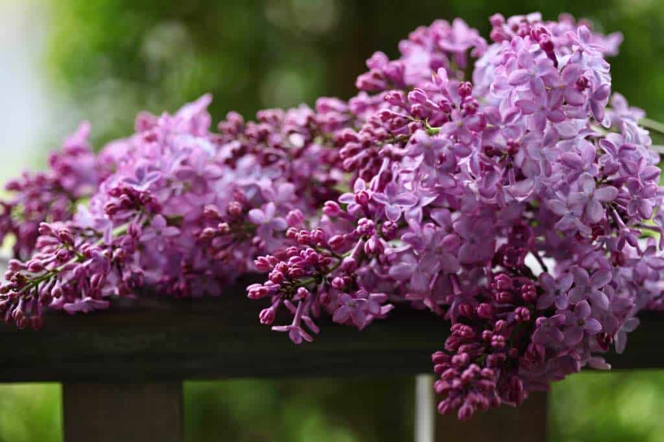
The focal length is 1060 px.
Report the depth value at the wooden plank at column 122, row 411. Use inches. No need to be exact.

Approximately 17 in

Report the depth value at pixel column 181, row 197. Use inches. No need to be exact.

Approximately 17 in

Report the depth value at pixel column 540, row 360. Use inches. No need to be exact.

Approximately 15 in

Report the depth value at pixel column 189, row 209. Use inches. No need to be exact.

Approximately 17 in

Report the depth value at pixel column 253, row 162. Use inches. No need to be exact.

Approximately 18 in

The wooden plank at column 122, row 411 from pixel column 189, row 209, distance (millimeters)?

Approximately 90 mm

